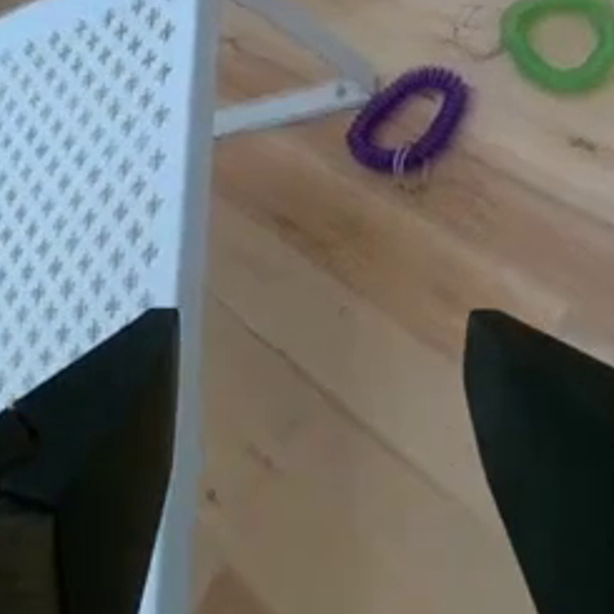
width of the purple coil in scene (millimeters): 57
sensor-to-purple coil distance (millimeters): 371
